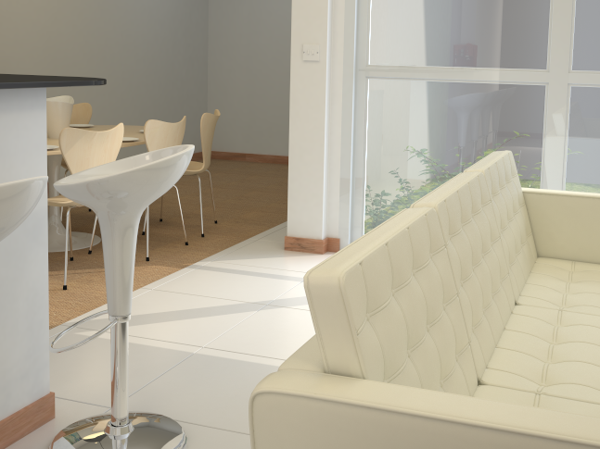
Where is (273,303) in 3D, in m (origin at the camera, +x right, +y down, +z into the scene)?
(-0.14, 0.42, 4.46)

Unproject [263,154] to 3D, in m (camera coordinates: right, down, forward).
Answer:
(-0.45, -0.88, 10.21)

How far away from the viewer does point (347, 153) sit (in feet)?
17.9

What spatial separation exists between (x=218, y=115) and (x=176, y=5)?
12.6 ft

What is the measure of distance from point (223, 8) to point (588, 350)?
8340mm

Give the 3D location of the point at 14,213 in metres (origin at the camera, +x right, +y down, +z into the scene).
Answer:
(-0.66, -0.03, 1.93)

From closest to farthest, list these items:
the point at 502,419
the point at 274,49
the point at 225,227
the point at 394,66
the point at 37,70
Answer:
the point at 502,419
the point at 394,66
the point at 225,227
the point at 37,70
the point at 274,49

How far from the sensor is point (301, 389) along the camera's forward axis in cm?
145

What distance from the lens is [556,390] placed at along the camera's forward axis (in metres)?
2.22

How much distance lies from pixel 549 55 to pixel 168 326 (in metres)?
2.79

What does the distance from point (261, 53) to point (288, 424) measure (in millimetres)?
8876

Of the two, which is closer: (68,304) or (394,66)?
(68,304)

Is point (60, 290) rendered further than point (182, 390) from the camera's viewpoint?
Yes

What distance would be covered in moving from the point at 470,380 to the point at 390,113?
3.40 m

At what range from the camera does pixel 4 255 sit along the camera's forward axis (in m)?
2.73

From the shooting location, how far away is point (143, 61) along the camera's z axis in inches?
351

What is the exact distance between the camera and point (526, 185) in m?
5.12

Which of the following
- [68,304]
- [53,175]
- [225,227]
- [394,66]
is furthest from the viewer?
[225,227]

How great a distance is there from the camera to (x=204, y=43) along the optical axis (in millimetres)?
10137

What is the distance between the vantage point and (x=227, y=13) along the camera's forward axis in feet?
33.0

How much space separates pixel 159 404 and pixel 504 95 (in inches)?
118

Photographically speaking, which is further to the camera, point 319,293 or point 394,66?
point 394,66

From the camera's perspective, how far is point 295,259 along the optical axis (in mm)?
5393
